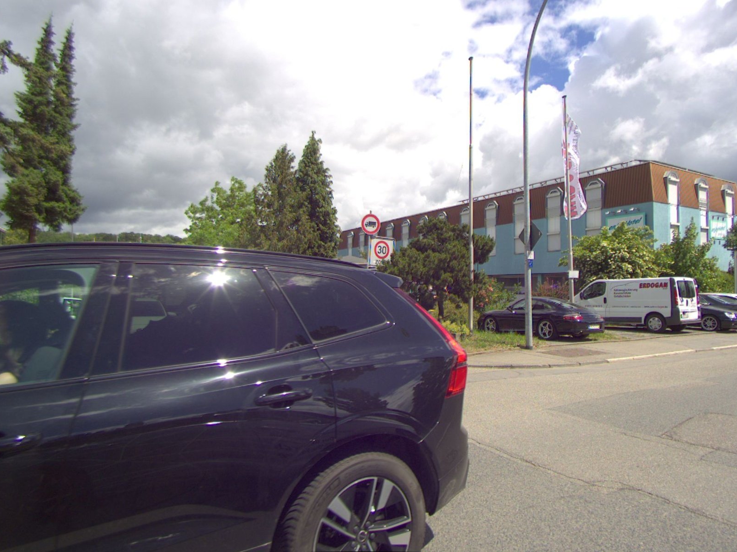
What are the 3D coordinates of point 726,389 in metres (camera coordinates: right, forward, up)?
(5.48, 6.95, -1.68)

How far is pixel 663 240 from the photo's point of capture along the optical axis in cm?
2852

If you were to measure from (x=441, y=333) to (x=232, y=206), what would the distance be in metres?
40.4

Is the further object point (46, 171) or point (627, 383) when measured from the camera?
point (46, 171)

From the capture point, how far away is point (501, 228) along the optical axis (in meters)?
45.3

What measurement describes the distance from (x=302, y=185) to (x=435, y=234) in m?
18.3

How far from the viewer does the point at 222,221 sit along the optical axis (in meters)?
33.3

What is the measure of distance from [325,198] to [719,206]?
113 ft

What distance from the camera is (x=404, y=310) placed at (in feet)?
8.34

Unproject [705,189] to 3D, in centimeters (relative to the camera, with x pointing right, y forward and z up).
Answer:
(2872, 3880, 710)

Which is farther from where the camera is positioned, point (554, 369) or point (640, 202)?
point (640, 202)

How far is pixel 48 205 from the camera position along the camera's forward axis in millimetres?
17485

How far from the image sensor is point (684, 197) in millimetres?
36425

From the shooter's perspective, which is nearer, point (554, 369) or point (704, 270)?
point (554, 369)

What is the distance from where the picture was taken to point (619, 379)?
7.78 metres

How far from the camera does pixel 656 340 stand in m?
13.6

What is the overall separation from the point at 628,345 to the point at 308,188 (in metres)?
23.4

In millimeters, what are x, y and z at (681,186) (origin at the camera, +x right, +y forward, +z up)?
(25014, 36444, 6845)

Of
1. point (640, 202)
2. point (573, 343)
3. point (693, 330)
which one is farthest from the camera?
point (640, 202)

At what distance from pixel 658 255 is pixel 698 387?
22.7m

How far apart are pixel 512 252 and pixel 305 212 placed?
22814 mm

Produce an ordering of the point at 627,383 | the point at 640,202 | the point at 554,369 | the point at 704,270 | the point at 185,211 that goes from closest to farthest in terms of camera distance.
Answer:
the point at 627,383 → the point at 554,369 → the point at 704,270 → the point at 640,202 → the point at 185,211

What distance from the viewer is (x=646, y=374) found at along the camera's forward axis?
8.20 metres
